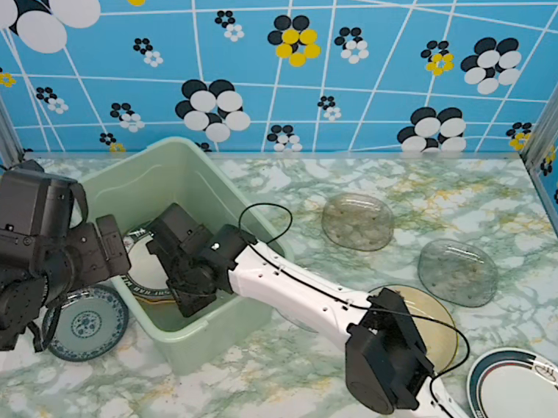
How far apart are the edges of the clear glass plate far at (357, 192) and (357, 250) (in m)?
0.134
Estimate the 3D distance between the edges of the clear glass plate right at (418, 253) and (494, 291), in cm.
15.0
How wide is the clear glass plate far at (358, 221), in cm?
15.3
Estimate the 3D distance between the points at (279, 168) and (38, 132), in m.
0.552
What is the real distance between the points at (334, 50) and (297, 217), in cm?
34.2
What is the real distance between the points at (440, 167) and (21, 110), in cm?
92.8
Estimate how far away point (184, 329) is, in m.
0.752
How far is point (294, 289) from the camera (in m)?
0.656
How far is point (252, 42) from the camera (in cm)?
105.7
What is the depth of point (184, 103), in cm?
116.5
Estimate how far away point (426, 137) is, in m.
1.234
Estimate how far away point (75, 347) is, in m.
0.936
